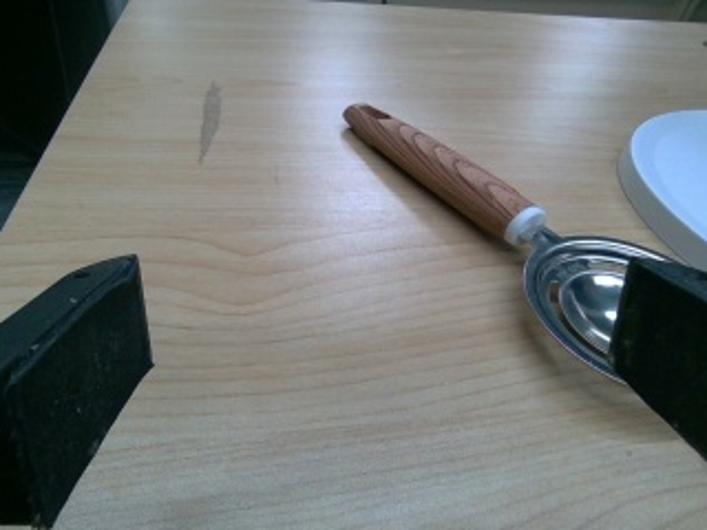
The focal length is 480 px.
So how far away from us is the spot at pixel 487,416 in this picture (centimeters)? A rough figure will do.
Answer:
approx. 14 centimeters
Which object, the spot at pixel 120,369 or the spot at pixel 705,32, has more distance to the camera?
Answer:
the spot at pixel 705,32
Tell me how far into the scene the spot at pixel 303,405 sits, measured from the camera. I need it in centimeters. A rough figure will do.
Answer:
approx. 14 centimeters
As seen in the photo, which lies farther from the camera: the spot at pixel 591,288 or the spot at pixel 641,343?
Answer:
the spot at pixel 591,288
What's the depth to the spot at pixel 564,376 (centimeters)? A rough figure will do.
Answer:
approx. 15 centimeters
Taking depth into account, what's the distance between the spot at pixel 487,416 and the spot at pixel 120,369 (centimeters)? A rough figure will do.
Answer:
approx. 10 centimeters
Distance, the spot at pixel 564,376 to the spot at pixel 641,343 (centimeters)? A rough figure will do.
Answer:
approx. 8 centimeters
